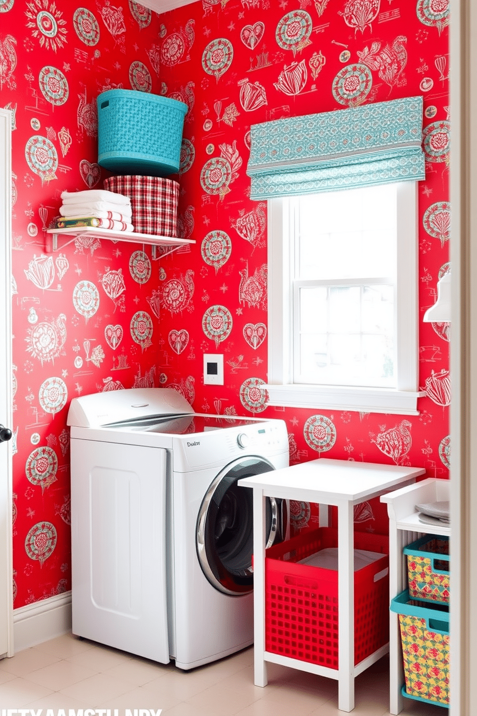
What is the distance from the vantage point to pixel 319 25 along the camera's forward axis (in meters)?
3.05

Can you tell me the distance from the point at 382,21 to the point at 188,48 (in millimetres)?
1059

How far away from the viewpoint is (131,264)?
349 centimetres

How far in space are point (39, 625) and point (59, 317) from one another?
1.35m

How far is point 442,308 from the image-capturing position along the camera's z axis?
2.24 meters

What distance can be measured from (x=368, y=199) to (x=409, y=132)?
359mm

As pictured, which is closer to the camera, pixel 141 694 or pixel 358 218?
pixel 141 694

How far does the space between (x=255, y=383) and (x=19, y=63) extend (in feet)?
5.71

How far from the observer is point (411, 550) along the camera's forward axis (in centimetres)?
239

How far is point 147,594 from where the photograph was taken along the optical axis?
2760 mm

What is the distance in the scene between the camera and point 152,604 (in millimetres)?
2744

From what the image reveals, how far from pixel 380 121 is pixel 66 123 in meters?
1.40

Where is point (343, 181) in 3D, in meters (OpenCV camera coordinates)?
(0.45, -0.75, 2.95)

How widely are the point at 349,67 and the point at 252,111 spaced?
0.51 m

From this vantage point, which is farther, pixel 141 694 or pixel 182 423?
pixel 182 423

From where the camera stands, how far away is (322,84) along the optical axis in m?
3.05

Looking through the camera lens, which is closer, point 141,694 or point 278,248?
point 141,694

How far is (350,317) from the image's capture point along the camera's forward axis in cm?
311

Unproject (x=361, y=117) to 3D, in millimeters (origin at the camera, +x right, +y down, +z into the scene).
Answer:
(516, -1004, 2889)

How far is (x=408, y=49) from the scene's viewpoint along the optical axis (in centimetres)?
283

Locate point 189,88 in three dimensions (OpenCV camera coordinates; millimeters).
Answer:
(-249, -1362, 3492)
